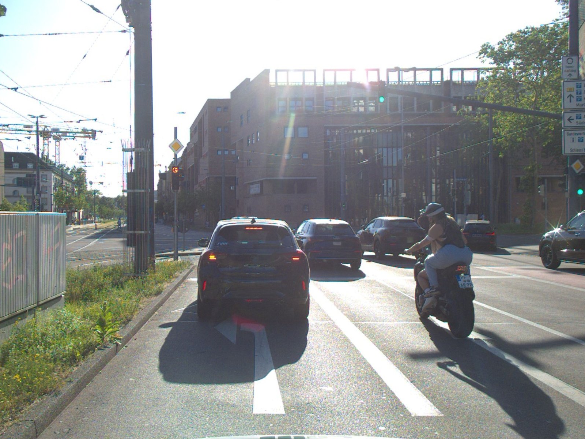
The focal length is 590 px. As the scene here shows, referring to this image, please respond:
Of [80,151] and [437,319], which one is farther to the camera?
[80,151]

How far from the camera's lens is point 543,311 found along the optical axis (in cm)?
1002

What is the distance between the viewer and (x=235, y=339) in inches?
291

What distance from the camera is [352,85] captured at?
2255cm

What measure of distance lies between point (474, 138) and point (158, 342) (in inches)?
2318

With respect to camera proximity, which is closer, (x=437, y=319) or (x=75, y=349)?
(x=75, y=349)

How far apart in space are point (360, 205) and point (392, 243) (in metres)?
56.2

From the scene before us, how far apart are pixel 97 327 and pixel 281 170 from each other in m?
70.9

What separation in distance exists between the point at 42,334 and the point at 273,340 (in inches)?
108

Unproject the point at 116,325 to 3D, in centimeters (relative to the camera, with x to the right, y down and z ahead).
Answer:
(-200, 114, 665)

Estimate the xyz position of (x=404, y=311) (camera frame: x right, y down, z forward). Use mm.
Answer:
(1862, 1450, 9848)

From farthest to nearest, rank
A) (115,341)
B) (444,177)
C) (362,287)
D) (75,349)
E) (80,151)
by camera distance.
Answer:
(444,177) → (80,151) → (362,287) → (115,341) → (75,349)

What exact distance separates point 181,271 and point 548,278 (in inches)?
370

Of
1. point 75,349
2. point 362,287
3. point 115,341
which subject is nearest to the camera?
point 75,349

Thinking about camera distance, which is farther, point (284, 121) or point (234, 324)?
point (284, 121)

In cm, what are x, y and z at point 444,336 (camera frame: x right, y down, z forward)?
(199, 145, 778)

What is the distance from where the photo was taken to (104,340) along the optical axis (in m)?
6.61

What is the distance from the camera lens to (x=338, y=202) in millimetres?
77960

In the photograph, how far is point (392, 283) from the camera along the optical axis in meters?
13.7

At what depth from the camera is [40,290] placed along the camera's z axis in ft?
23.2

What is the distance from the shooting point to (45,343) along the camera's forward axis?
649 cm

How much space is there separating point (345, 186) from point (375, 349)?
210 ft

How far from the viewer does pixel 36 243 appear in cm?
691
